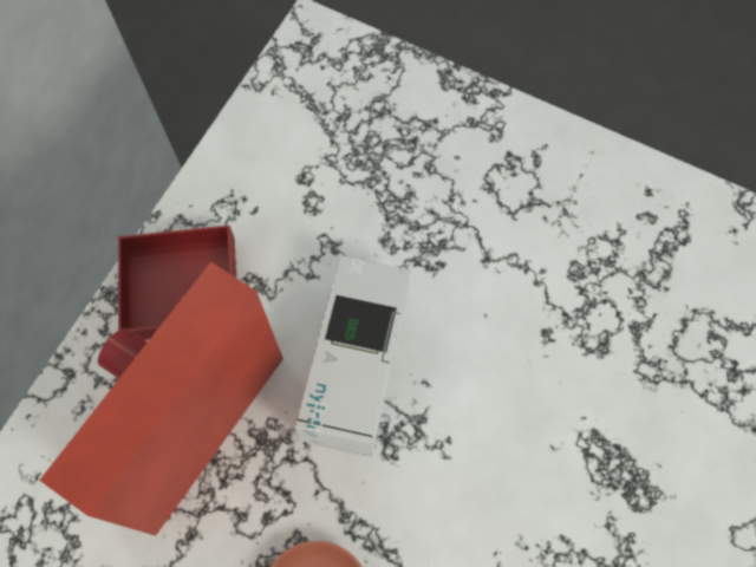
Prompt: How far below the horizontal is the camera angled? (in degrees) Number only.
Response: 69

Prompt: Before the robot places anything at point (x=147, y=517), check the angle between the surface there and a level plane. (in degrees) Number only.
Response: 90

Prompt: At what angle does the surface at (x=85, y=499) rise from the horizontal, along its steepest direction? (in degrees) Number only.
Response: 0

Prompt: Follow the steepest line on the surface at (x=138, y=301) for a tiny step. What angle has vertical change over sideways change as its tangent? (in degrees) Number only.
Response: 0

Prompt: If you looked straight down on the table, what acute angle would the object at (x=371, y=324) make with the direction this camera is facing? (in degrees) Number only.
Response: 13

